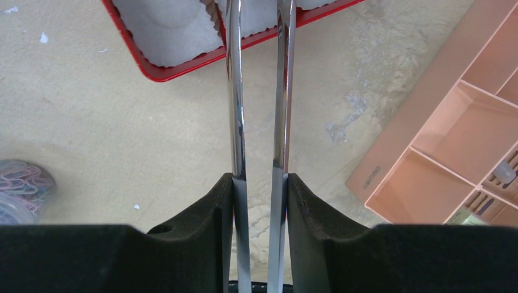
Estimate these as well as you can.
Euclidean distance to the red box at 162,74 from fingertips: 9.9 centimeters
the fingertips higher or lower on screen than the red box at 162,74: lower
